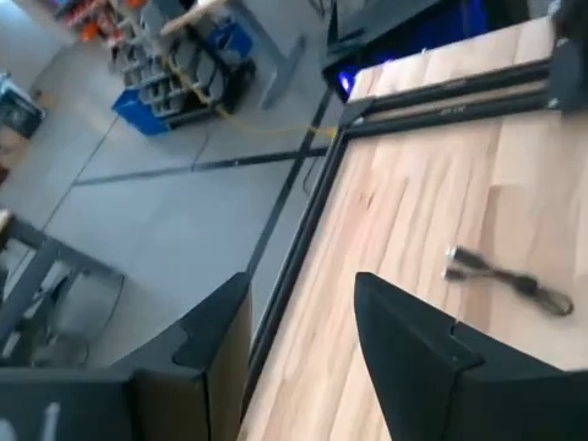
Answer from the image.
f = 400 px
the spot at (431, 159) depth: 23.4 inches
closer one (the spot at (455, 38), the spot at (387, 124)): the spot at (387, 124)
the spot at (134, 270) range from camera: 105.3 inches
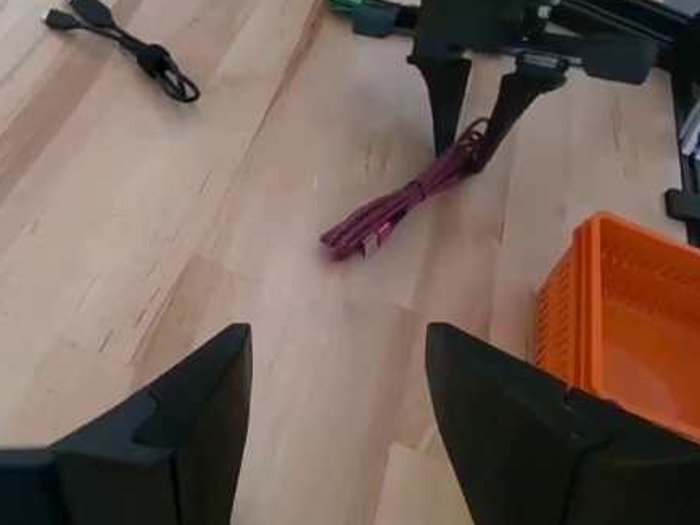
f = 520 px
the spot at (634, 136) depth: 18.8 inches
closer one (the spot at (216, 343), the spot at (351, 338)): the spot at (216, 343)
the spot at (549, 97) range from camera: 18.5 inches
